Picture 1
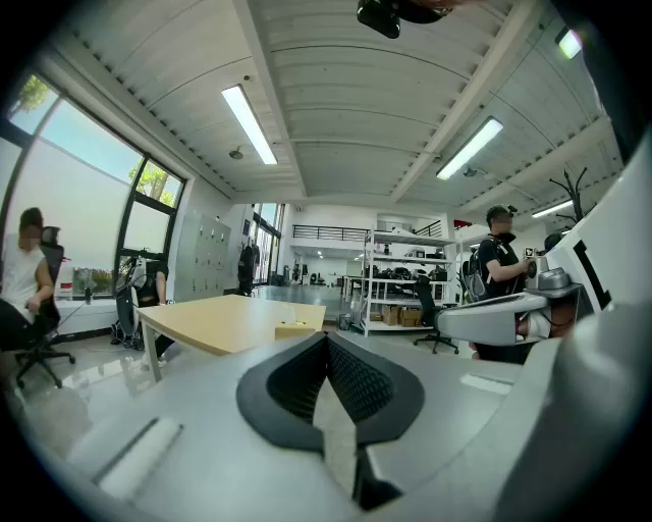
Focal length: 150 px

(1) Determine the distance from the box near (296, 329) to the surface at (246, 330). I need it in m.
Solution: 0.28 metres
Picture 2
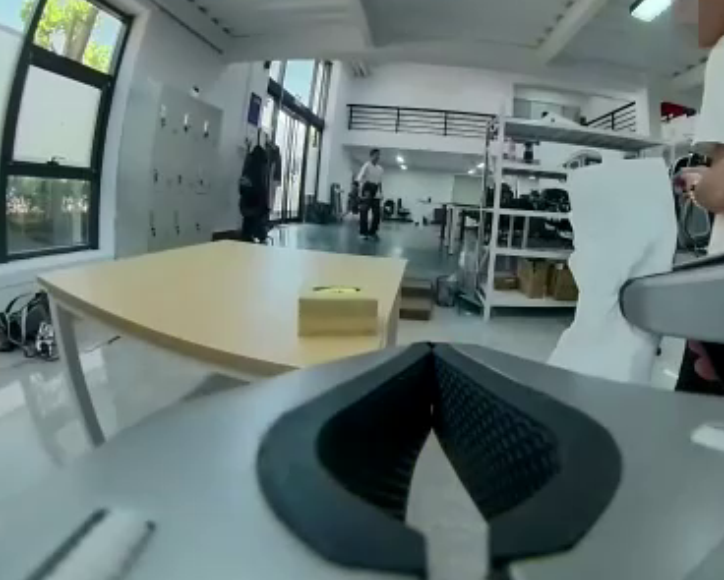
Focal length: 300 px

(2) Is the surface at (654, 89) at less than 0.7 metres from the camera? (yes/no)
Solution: No
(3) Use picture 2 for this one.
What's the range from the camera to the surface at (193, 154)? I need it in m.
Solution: 2.35 metres
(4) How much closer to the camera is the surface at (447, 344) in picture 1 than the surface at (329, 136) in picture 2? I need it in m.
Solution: 2.93 metres
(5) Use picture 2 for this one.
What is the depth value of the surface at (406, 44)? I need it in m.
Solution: 2.20 metres
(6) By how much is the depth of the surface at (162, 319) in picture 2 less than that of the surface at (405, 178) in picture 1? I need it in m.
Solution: 1.58 metres
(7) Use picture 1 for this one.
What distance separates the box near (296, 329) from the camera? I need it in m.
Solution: 0.55 metres
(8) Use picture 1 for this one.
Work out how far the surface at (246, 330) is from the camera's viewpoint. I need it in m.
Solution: 0.63 metres
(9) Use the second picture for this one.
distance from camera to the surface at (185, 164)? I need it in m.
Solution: 2.30 metres
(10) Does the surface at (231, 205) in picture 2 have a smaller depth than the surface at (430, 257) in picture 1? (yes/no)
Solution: No
